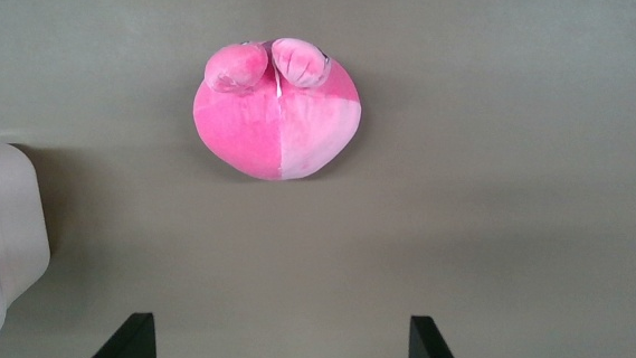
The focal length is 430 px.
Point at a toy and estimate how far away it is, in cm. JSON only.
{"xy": [277, 118], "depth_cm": 41.7}
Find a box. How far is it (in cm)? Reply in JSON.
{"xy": [0, 224], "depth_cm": 46.4}
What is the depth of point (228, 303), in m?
0.612
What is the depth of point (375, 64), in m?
0.552
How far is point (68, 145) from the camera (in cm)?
57.0
